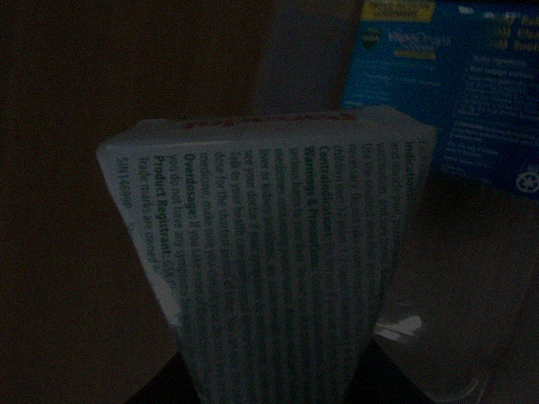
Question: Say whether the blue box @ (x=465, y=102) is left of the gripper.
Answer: No

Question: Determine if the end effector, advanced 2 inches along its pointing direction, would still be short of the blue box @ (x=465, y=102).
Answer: Yes

